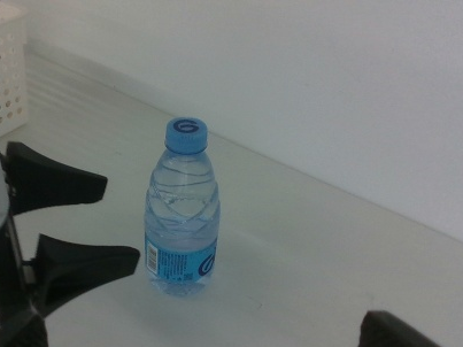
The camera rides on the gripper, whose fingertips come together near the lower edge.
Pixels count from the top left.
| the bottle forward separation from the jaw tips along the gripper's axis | 28.4 centimetres. |
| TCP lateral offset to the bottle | 0.5 centimetres left. |
